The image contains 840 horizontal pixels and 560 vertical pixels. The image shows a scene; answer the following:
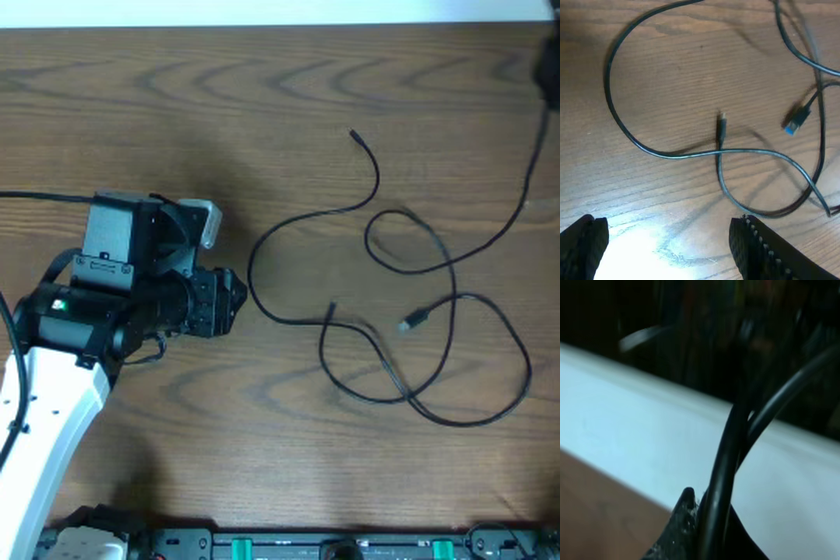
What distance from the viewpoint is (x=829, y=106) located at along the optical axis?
0.373 m

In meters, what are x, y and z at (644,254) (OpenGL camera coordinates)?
(-0.056, -0.115, -0.249)

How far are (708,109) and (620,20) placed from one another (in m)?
0.132

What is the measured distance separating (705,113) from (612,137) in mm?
106

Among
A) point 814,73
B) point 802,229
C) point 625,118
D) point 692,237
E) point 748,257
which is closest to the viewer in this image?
point 748,257

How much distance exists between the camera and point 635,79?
0.254 m

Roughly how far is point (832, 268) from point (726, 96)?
274mm

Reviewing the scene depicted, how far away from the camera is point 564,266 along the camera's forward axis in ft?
0.207

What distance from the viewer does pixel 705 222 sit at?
0.918 ft

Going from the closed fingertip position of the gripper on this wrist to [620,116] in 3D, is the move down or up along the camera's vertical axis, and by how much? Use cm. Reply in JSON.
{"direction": "up", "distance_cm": 5.7}

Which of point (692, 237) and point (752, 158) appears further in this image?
point (752, 158)

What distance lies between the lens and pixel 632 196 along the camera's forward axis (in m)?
0.246

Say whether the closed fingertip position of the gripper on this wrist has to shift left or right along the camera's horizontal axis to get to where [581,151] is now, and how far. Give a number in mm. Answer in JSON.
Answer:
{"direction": "left", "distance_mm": 100}

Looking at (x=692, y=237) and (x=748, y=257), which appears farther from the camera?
(x=692, y=237)

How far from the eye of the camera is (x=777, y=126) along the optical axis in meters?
0.331

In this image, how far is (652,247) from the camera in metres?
0.253

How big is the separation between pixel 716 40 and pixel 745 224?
0.252 meters

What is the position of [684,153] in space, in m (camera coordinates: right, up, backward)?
(-0.017, -0.015, -0.274)

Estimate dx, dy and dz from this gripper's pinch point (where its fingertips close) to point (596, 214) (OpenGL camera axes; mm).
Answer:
(-86, -37, -136)

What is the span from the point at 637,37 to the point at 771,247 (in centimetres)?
24.5

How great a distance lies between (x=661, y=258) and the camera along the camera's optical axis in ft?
0.840

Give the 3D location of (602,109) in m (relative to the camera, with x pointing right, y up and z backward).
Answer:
(-0.095, 0.029, -0.238)

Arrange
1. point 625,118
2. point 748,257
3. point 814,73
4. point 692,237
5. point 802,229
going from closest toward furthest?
point 748,257
point 625,118
point 692,237
point 802,229
point 814,73

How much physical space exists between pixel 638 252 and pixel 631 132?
0.394ft

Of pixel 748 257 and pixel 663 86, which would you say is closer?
pixel 748 257

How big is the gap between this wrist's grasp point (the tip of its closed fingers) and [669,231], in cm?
17.9

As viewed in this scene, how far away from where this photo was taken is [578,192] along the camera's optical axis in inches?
8.82
